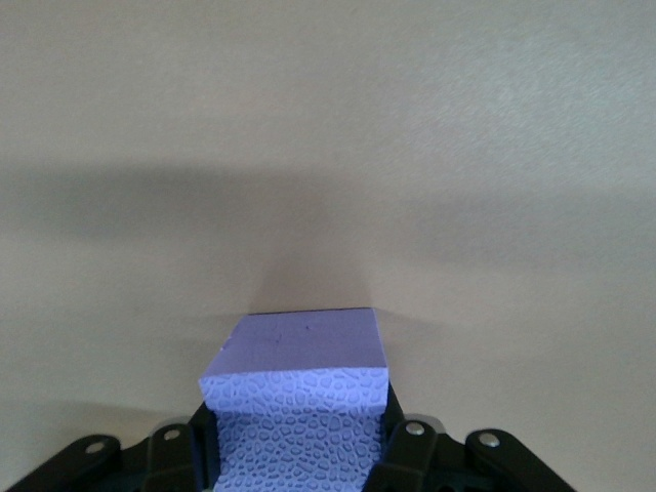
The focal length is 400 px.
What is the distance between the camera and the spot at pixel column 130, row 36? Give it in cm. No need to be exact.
Close to 16cm.

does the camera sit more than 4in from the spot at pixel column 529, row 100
Yep.

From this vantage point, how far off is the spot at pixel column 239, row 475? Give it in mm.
Estimated at 128mm.

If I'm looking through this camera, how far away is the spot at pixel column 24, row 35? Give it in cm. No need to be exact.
16cm.

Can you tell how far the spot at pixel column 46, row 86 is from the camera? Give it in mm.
Around 163mm.

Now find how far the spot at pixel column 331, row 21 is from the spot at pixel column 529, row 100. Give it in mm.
Straight line: 85mm.

